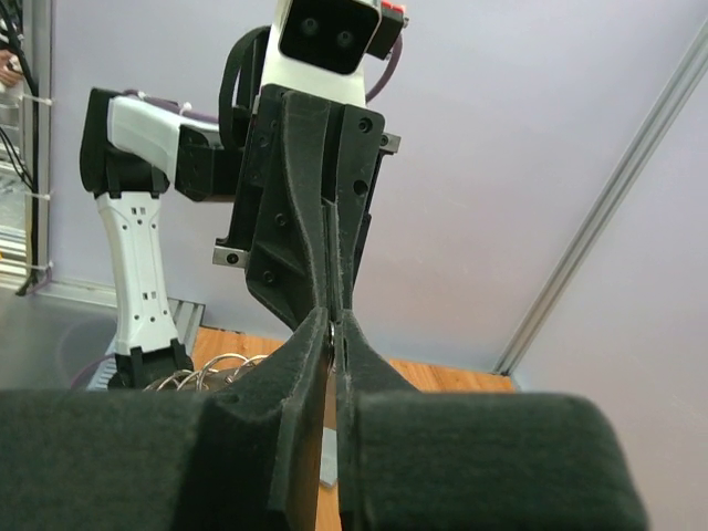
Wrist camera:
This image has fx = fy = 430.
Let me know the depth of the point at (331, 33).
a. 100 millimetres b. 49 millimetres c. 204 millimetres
c
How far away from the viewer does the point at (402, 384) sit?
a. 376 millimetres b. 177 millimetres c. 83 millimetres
c
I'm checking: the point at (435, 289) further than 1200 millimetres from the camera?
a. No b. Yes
a
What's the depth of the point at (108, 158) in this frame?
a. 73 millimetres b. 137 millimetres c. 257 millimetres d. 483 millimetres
d
